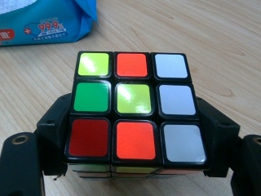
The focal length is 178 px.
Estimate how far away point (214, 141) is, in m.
0.064
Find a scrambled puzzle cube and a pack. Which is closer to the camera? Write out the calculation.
Scrambled puzzle cube: at (134, 108), depth ≈ 6.6 cm
Pack: at (15, 24), depth ≈ 17.9 cm
Comparison: 6.6 < 17.9
Closer to the camera: scrambled puzzle cube
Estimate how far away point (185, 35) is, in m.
0.220
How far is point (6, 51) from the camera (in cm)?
20.3
